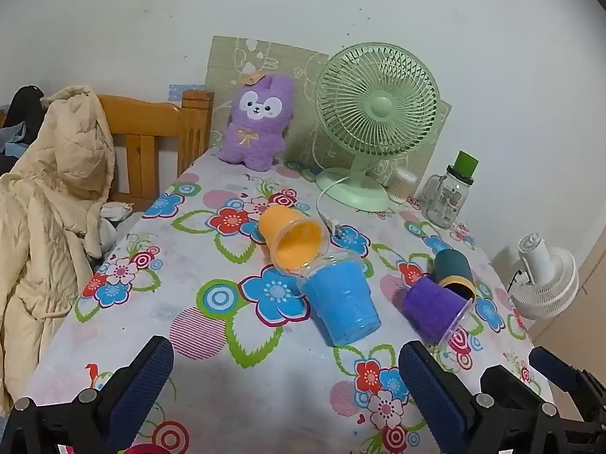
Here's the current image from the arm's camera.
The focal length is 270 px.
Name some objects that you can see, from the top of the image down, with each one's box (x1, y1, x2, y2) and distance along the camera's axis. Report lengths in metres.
- green electric fan: [316, 43, 440, 212]; 0.354 m
- purple plush toy: [218, 75, 295, 172]; 0.497 m
- wooden chair: [98, 90, 214, 211]; 0.549 m
- clear bottle: [425, 151, 478, 229]; 0.513 m
- orange plastic cup: [258, 204, 329, 273]; 0.370 m
- dark green cup: [432, 249, 477, 300]; 0.341 m
- blue plastic cup: [298, 252, 381, 347]; 0.256 m
- purple plastic cup: [403, 276, 470, 343]; 0.274 m

